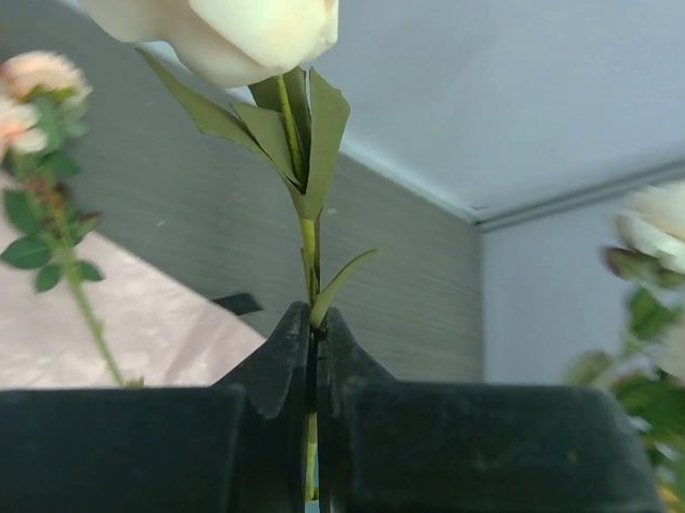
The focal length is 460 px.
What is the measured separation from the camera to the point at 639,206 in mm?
309

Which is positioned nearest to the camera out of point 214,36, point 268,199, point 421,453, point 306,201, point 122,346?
point 421,453

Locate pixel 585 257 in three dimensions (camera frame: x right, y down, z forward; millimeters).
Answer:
(421, 1, 820)

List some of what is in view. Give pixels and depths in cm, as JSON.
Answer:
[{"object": "flower", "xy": [305, 139], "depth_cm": 10.9}]

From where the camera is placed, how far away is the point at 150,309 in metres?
0.48

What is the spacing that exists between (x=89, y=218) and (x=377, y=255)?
16.77 inches

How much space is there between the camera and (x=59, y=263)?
0.42m

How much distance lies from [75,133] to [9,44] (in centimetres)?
10.8

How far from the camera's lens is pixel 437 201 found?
2.894 feet

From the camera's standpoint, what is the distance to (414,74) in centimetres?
60.4

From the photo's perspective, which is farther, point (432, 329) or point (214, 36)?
point (432, 329)

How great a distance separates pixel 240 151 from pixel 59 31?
0.769 feet

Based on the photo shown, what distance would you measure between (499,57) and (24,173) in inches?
21.04

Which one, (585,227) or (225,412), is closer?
(225,412)

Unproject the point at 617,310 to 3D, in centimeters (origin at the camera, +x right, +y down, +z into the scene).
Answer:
(44.0, 8.7, 76.0)

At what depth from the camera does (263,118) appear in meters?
0.10

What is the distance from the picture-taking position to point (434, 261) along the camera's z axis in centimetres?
83.4

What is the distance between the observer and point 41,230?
417mm
